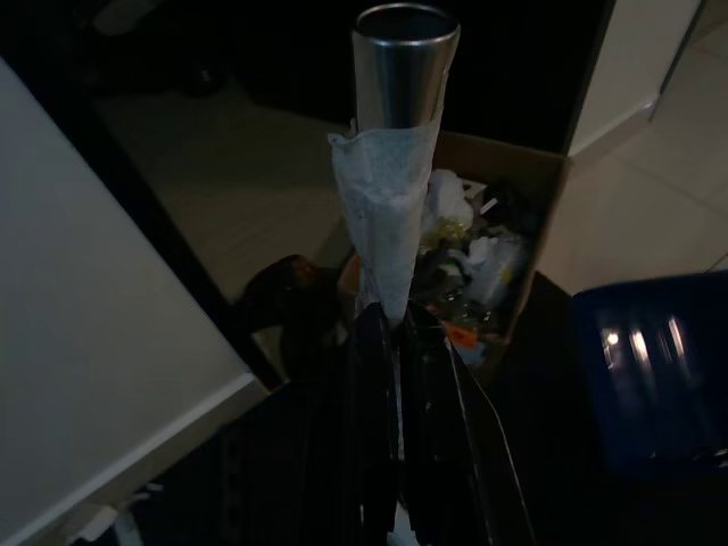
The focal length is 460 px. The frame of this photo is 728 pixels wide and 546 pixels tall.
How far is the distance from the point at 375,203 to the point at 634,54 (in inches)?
37.32

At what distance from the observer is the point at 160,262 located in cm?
49.3

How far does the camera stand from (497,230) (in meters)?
0.801

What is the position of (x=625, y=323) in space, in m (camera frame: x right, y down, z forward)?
(0.321, 0.060, 0.553)

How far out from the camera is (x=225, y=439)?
0.706 m

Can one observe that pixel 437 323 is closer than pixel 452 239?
Yes

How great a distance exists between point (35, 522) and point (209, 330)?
0.364 m

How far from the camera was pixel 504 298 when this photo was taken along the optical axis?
28.11 inches

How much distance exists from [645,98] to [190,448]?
109.6cm

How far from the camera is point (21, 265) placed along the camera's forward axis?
0.408 meters

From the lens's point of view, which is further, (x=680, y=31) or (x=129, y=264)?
(x=680, y=31)

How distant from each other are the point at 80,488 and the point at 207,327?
30.4 centimetres

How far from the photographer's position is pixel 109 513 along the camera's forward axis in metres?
0.662

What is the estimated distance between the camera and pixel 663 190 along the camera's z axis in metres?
0.906

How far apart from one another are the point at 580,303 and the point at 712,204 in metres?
0.547

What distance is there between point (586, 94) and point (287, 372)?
70.3 cm

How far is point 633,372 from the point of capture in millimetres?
536

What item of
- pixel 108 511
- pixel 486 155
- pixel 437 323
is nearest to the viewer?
pixel 437 323

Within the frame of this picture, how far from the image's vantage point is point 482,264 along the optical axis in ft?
2.409

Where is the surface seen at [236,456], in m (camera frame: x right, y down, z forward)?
(-0.195, 0.278, 0.691)

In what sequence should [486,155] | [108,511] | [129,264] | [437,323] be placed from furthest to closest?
[486,155], [108,511], [129,264], [437,323]

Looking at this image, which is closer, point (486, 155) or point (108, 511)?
point (108, 511)

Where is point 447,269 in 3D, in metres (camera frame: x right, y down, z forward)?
(0.134, -0.010, 0.729)
